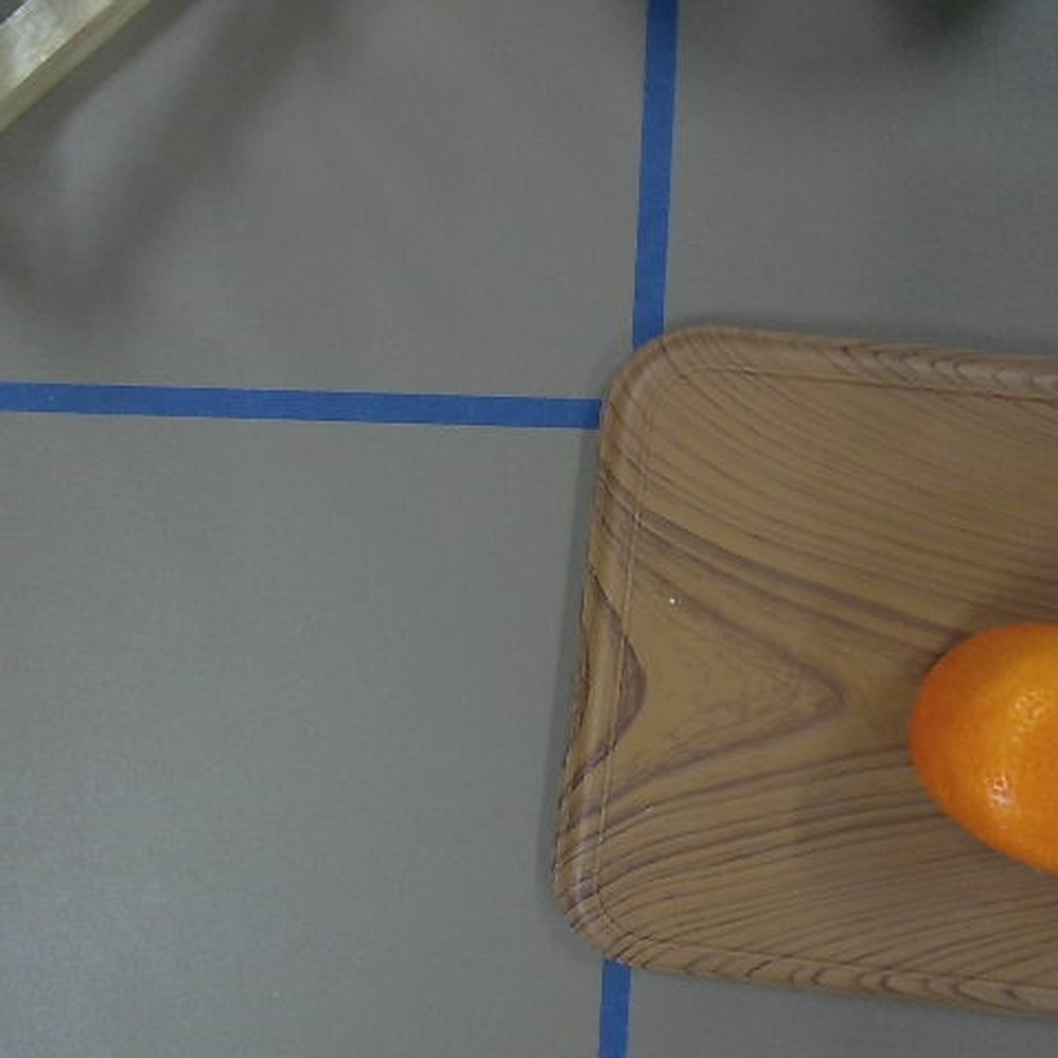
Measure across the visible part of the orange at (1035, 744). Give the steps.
Actual size ≈ 7.0 cm
Endpoints: (1035, 624), (1035, 869)
Size in pixels = 869 − 624 = 245 px
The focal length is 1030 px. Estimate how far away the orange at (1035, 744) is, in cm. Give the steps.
Depth = focal length × actual size ÷ size in pixels = 1030 × 7.0 ÷ 245 = 29.4 cm
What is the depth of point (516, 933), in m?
0.359
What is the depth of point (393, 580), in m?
0.353
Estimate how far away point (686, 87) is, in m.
0.331
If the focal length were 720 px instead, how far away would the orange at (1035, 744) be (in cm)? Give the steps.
Depth = focal length × actual size ÷ size in pixels = 720 × 7.0 ÷ 245 = 20.6 cm
